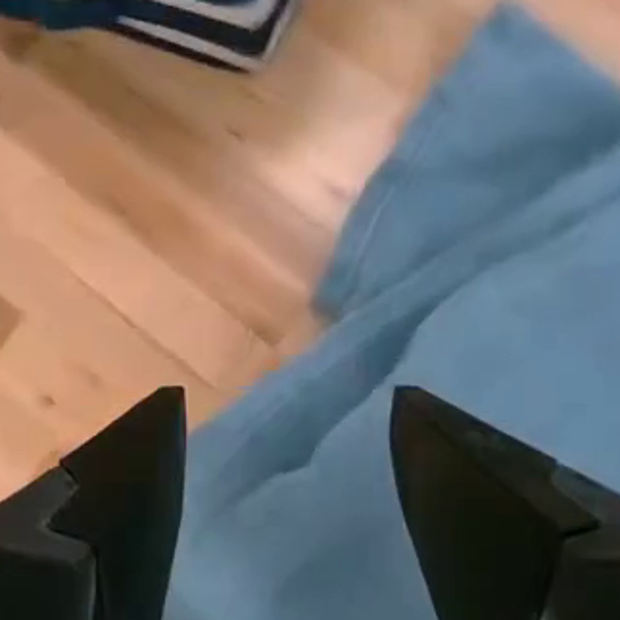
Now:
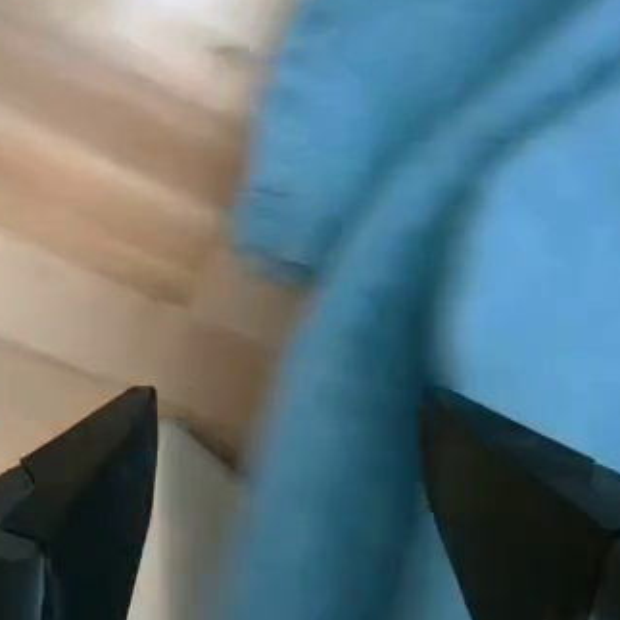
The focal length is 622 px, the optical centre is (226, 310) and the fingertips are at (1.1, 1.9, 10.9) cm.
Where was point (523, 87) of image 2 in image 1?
[510, 229]
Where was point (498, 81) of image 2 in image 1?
[501, 224]
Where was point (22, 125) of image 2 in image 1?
[206, 210]
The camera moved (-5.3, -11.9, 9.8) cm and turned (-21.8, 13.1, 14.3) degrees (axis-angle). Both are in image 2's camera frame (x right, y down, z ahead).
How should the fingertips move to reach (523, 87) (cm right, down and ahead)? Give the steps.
Match in image 1: (510, 229)
Lens distortion: small
With the camera's turn undone = (510, 229) rotated by (21.8, -13.1, -14.3) degrees = (320, -79)
Disparity in x = 320 − 523 = -203 px
Pixels from centre = 320 − 226 = 94 px
Depth = (focal length × move right − pixels from centre × move ahead) / disparity = (622 × (-5.3) − 94 × 9.8) / (-203) = (-3296.6 − 921.2) / (-203) = -4217.8 / (-203) = 20.8 cm
Right of the camera = (x − centre x) × depth / focal length = (523 − 226) × 20.8 / 622 = 9.9 cm
Down from the camera = (y − centre y) × depth / focal length = (87 − 310) × 20.8 / 622 = -7.5 cm
From the fingertips = (right, down, depth) − fingertips = (9.9, -7.5, 20.8) − (1.1, 1.9, 10.9) = (8.8, -9.4, 9.9) cm
Between the fingers? no
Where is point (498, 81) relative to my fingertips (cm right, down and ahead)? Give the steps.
Match in image 1: (501, 224)
Lens distortion: small
With the camera's turn undone = (501, 224) rotated by (21.8, -13.1, -14.3) degrees = (310, -83)
Disparity in x = 310 − 498 = -188 px
Pixels from centre = 310 − 226 = 84 px
Depth = (focal length × move right − pixels from centre × move ahead) / disparity = (622 × (-5.3) − 84 × 9.8) / (-188) = (-3296.6 − 823.2) / (-188) = -4119.8 / (-188) = 21.9 cm
Right of the camera = (x − centre x) × depth / focal length = (498 − 226) × 21.9 / 622 = 9.6 cm
Down from the camera = (y − centre y) × depth / focal length = (81 − 310) × 21.9 / 622 = -8.1 cm
From the fingertips = (right, down, depth) − fingertips = (9.6, -8.1, 21.9) − (1.1, 1.9, 10.9) = (8.5, -10.0, 11.0) cm
Between the fingers? no
